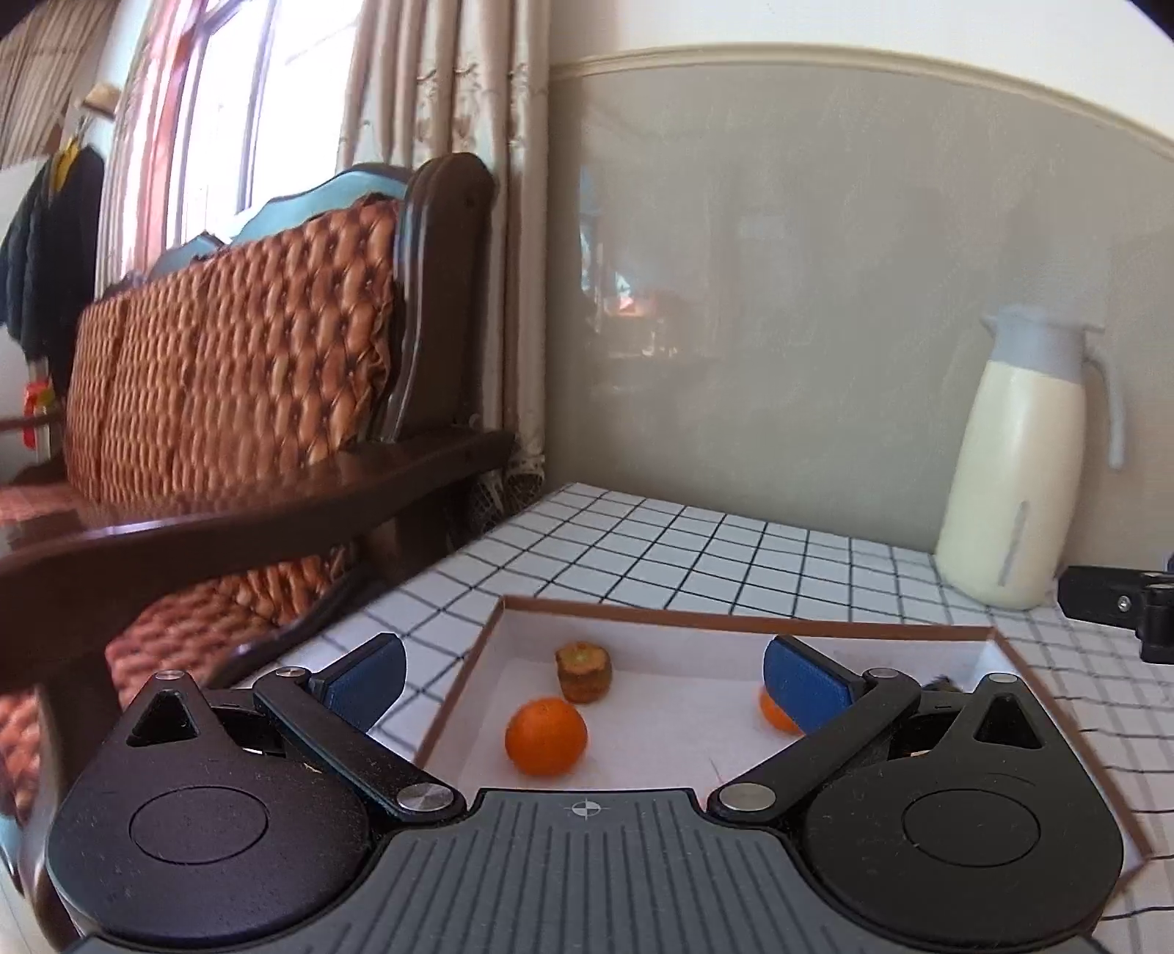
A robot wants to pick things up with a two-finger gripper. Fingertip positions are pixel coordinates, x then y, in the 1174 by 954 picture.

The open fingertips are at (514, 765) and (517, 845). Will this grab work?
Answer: No

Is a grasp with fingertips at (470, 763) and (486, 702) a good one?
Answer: No

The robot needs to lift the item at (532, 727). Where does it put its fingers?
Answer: [[488, 795], [609, 724]]

